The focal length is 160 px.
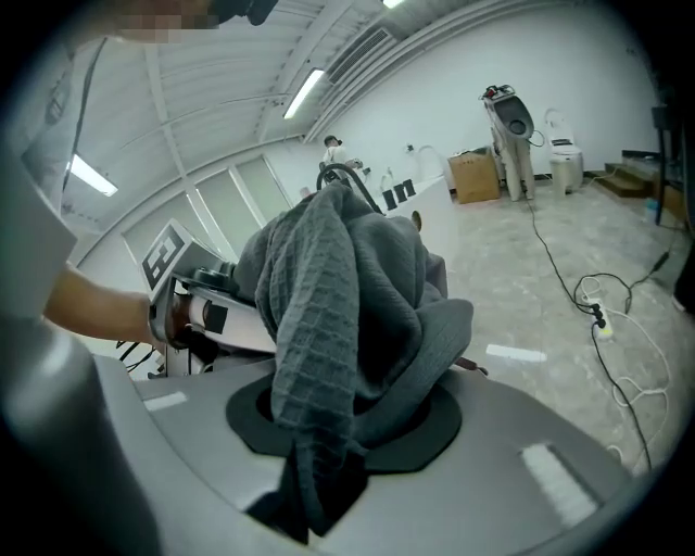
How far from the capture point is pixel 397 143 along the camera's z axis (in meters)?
2.44

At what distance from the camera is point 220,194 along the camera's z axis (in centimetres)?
261.9

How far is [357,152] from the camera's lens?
3.04 meters

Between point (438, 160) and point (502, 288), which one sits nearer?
point (502, 288)

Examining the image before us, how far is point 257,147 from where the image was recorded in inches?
111.59

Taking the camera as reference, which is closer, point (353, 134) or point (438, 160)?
point (438, 160)

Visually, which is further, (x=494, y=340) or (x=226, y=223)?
(x=226, y=223)

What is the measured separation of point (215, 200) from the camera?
101.09 inches

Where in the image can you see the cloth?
(349, 292)

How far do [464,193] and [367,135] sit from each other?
2228 mm

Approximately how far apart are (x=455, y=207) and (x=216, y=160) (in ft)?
13.87

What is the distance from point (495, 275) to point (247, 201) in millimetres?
3936

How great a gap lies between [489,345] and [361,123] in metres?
3.83

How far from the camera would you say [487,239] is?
1030mm

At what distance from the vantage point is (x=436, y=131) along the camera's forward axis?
192.2 cm

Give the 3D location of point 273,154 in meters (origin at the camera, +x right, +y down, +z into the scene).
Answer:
(-1.726, -2.637, 3.044)

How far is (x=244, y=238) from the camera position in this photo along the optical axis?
2972 mm

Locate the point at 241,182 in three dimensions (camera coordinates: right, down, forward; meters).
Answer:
(-2.243, -1.843, 2.805)
